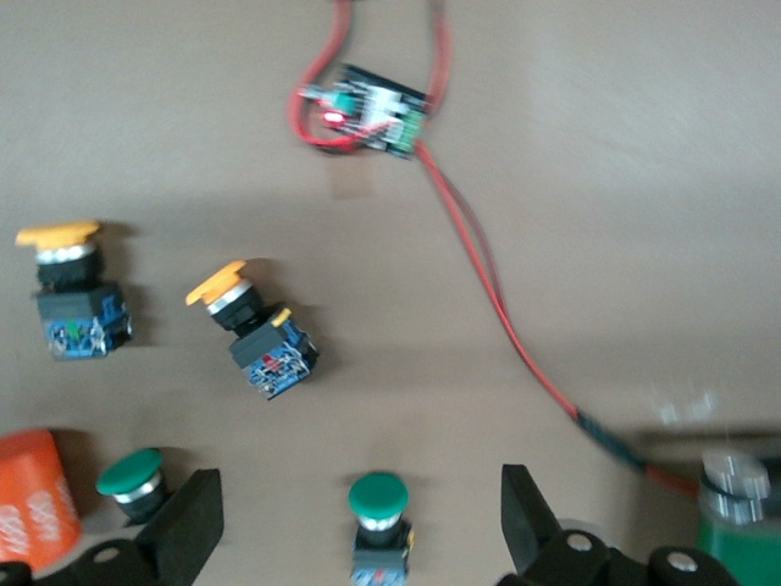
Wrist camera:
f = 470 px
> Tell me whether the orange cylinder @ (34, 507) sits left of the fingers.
yes
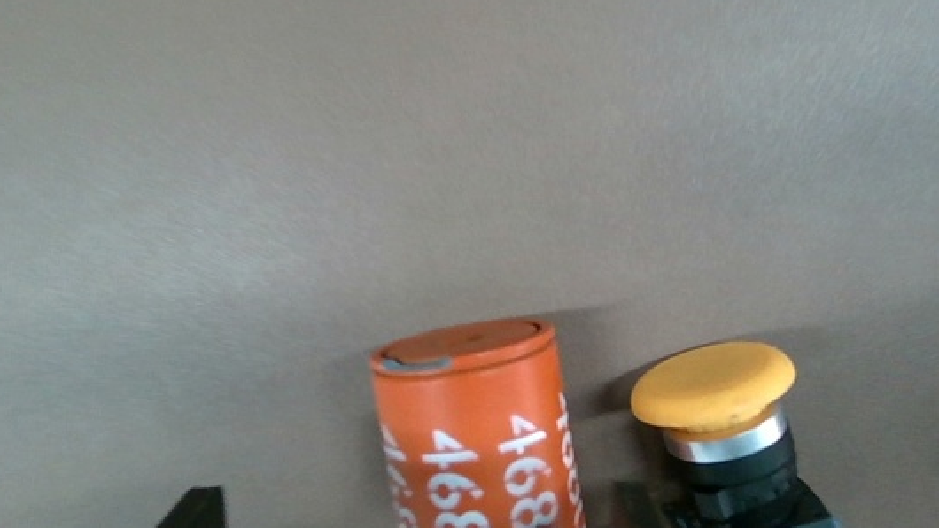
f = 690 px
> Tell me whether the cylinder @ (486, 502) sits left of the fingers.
no
